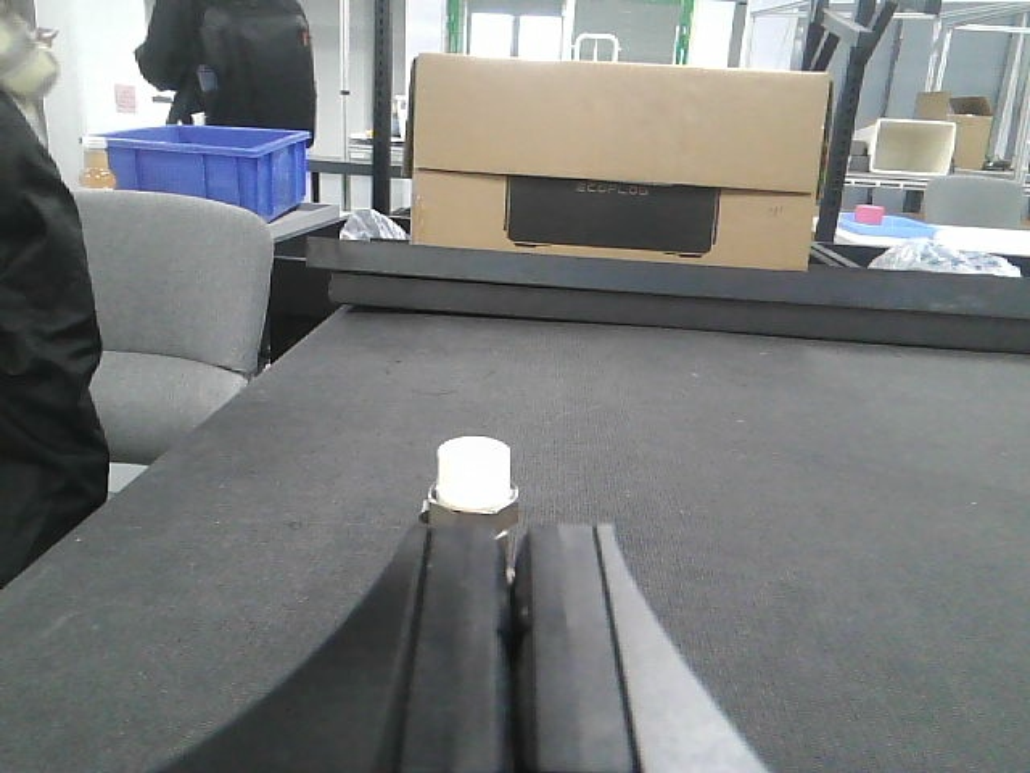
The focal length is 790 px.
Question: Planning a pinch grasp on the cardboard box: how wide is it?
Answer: ~211 mm

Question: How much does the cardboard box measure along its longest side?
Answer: ~448 mm

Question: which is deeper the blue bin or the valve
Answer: the blue bin

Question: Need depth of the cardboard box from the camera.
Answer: ~863 mm

